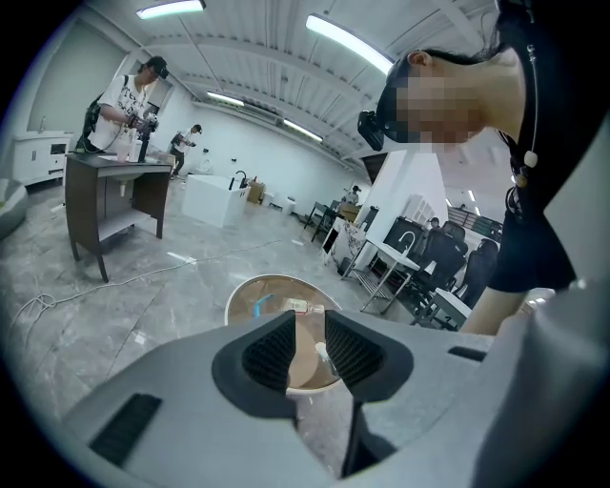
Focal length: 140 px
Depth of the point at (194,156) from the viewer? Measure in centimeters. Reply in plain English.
The point at (194,156) sits 367 cm from the camera.

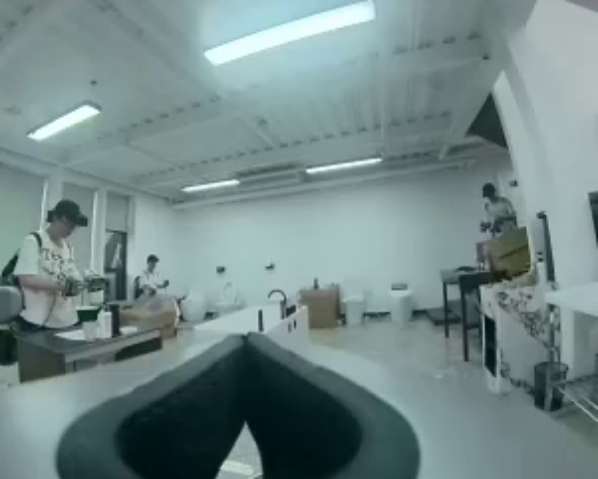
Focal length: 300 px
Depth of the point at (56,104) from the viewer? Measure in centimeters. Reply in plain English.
The point at (56,104) sits 221 cm from the camera.

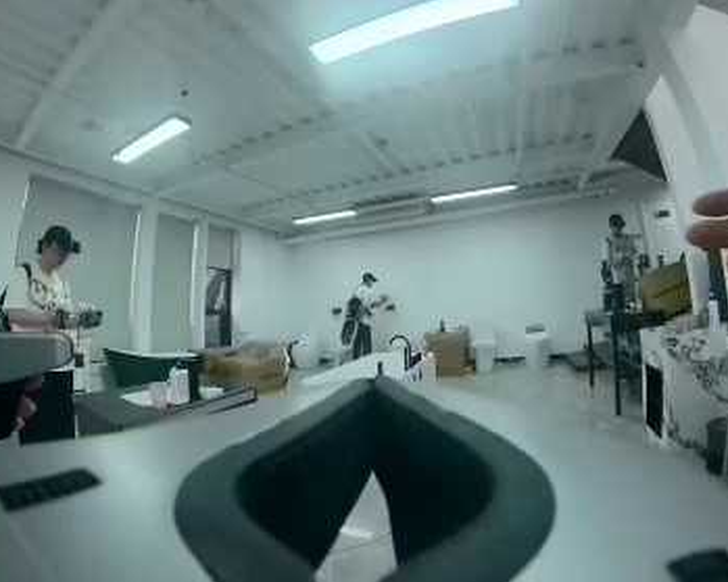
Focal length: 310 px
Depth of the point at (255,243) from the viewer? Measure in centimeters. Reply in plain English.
The point at (255,243) sits 540 cm from the camera.

